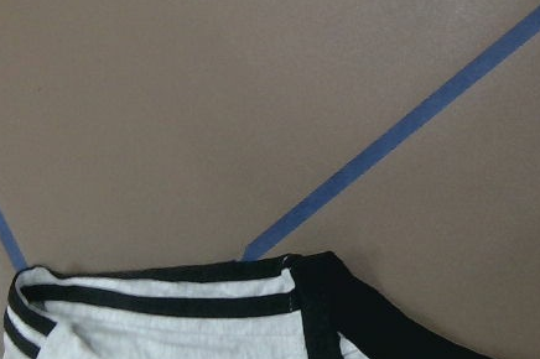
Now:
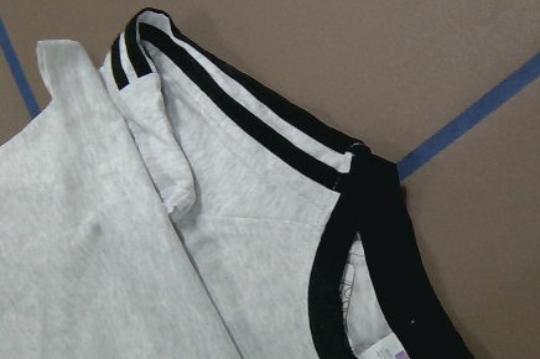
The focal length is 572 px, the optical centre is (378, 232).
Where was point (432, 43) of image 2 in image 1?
[355, 63]
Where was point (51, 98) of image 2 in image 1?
out of view
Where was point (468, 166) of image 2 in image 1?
[393, 187]
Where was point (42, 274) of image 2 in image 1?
out of view
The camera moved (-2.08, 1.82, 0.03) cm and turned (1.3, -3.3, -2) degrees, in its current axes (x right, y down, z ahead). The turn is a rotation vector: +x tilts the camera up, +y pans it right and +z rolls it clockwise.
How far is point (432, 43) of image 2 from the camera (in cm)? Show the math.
Same point in image 1: (355, 63)
Lens distortion: small
With the camera's turn undone = (355, 63) rotated by (-1.3, 3.3, 2) degrees = (394, 77)
Shift in x = 394 - 432 = -38 px
Pixels from centre = 394 - 378 = 16 px
Depth = (focal length * move right - pixels from centre * move ahead) / shift = (572 * (-2.08) - 16 * 0.03) / (-38) = (-1189.76 - 0.48) / (-38) = -1190.24 / (-38) = 31.3 cm
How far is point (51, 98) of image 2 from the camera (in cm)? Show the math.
Same point in image 1: out of view, so can't triangulate
Estimated depth ~ 41.2 cm
